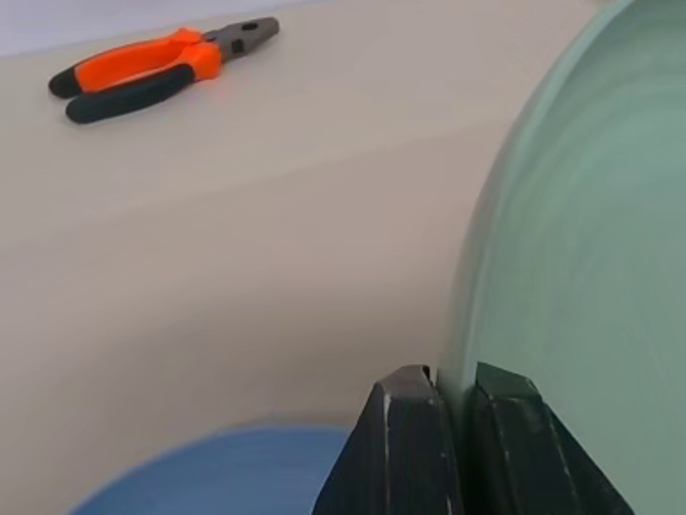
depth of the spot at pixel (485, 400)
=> 3.2 inches
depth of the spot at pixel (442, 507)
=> 2.6 inches
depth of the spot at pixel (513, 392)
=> 3.2 inches
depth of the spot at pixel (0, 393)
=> 11.4 inches
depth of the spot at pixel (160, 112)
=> 17.1 inches
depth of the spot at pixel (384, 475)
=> 2.7 inches
